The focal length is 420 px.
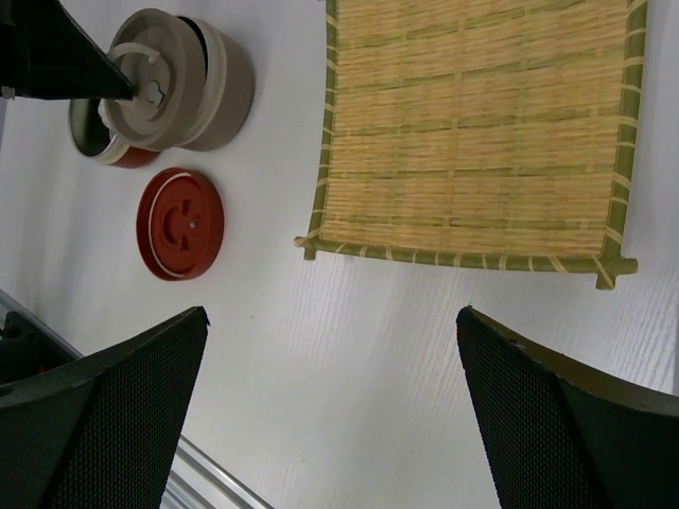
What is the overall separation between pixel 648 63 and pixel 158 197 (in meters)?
0.43

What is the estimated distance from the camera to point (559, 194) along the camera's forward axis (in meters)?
0.25

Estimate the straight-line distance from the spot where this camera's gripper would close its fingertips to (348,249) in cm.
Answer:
16.6

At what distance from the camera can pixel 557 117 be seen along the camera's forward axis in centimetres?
25.4

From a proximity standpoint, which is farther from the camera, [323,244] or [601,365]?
[323,244]

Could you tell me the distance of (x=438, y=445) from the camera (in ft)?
0.97

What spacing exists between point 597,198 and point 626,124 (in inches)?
1.74

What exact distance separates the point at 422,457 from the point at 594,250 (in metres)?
0.18

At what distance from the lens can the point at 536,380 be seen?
0.306ft

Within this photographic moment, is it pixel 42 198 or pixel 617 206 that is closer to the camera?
pixel 617 206

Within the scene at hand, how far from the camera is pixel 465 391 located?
286 mm

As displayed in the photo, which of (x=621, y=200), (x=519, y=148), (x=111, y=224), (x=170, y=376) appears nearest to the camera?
(x=170, y=376)

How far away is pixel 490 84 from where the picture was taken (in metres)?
0.28

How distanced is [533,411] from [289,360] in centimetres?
28.9

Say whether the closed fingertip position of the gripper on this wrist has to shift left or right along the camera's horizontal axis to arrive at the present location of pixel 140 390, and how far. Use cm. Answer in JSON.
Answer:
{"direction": "left", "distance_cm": 4.5}

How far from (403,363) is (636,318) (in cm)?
14.9

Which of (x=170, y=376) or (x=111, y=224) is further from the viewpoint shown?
(x=111, y=224)

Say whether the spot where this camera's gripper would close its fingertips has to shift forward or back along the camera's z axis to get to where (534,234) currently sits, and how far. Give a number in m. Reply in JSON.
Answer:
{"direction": "forward", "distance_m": 0.106}

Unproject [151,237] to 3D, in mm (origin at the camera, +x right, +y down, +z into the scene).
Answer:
(-205, -23, 452)

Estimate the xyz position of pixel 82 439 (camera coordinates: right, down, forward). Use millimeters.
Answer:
(-49, 34, 78)

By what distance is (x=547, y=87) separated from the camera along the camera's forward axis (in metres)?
0.26

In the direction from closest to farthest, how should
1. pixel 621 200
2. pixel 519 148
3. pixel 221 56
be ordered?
pixel 621 200
pixel 519 148
pixel 221 56

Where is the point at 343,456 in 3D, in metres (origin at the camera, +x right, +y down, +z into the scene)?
(0.003, 0.161, 0.335)

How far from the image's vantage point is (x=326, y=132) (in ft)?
1.10

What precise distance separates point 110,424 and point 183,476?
16.28 inches

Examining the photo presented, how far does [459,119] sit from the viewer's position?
28.6 cm

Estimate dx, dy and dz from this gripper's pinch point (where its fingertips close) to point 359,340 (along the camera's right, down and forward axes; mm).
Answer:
(19, 45, 180)
